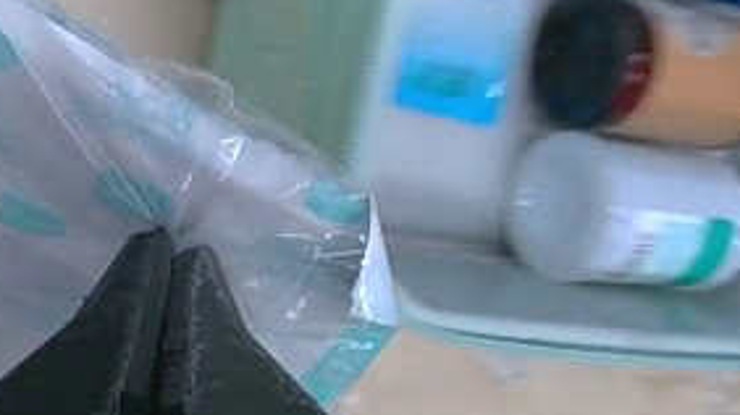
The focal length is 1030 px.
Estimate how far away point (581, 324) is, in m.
0.261
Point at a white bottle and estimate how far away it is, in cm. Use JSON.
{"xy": [607, 208], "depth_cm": 29.8}
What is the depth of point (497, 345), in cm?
23.9
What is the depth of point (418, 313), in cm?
23.1
